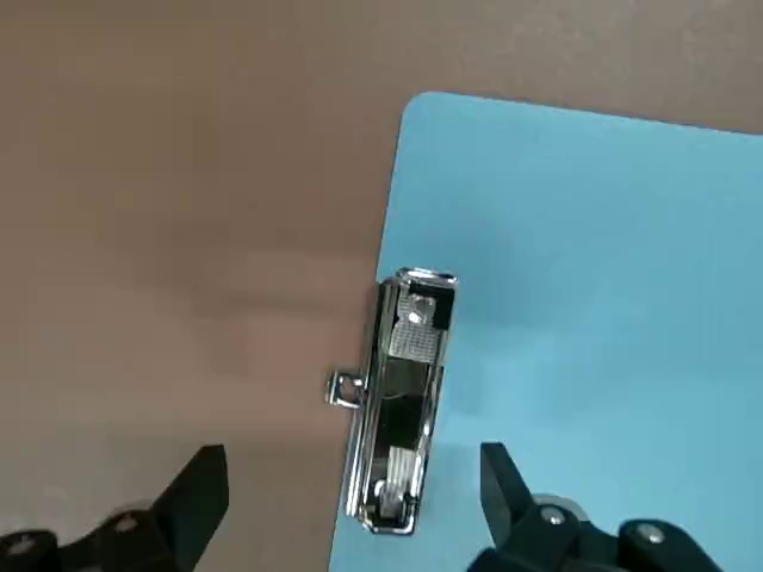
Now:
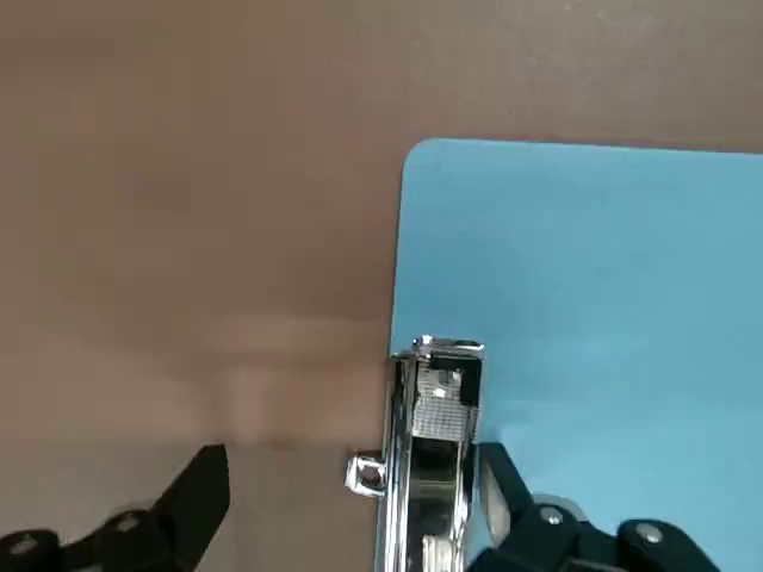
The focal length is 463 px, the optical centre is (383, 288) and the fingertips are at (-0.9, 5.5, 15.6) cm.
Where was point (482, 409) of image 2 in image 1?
[451, 336]
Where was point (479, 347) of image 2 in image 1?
[453, 279]
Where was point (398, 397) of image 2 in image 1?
[379, 319]
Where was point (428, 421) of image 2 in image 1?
[404, 342]
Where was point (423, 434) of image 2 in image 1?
[398, 354]
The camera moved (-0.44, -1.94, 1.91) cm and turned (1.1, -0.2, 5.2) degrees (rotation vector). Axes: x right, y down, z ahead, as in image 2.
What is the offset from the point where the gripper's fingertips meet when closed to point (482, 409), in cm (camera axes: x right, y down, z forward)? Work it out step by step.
In image 1: (451, 336)
Lens distortion: small
Corrected for the turn = (451, 336) rotated by (-1.1, 0.2, -5.2) degrees = (457, 339)
Parallax in y = 339 - 409 = -70 px
Pixels from centre = 339 - 288 = 51 px
Depth = (focal length * move down - pixels from centre * move ahead) / parallax = (463 * (-1.94) - 51 * 1.91) / (-70) = (-898.22 - 97.41) / (-70) = -995.63 / (-70) = 14.2 cm
Right of the camera = (x - centre x) * depth / focal length = (482 - 383) * 14.2 / 463 = 3.0 cm
Down from the camera = (y - centre y) * depth / focal length = (409 - 288) * 14.2 / 463 = 3.7 cm
From the fingertips = (right, down, depth) - fingertips = (3.0, 3.7, 14.2) - (-0.9, 5.5, 15.6) = (3.9, -1.8, -1.4) cm
Between the fingers? no
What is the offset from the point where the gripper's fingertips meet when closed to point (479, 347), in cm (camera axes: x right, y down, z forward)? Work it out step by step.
In image 1: (453, 279)
Lens distortion: small
Corrected for the turn = (453, 279) rotated by (-1.1, 0.2, -5.2) degrees = (454, 281)
Parallax in y = 281 - 347 = -66 px
Pixels from centre = 281 - 288 = -7 px
Depth = (focal length * move down - pixels from centre * move ahead) / parallax = (463 * (-1.94) - (-7) * 1.91) / (-66) = (-898.22 - (-13.37)) / (-66) = -884.85 / (-66) = 13.4 cm
Right of the camera = (x - centre x) * depth / focal length = (479 - 383) * 13.4 / 463 = 2.8 cm
Down from the camera = (y - centre y) * depth / focal length = (347 - 288) * 13.4 / 463 = 1.7 cm
From the fingertips = (right, down, depth) - fingertips = (2.8, 1.7, 13.4) - (-0.9, 5.5, 15.6) = (3.7, -3.8, -2.2) cm
Between the fingers? no
